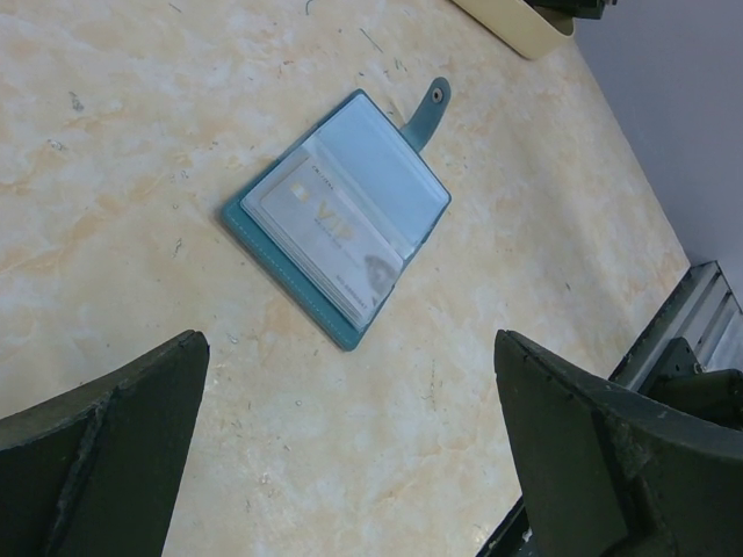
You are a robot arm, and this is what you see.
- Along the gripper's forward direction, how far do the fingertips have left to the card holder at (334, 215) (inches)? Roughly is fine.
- Around 5 in.
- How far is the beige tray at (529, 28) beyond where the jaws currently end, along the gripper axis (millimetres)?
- Around 406 mm.
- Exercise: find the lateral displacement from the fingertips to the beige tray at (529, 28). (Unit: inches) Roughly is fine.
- Right 7 in.
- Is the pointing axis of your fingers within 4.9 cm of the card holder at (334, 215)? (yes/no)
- No.
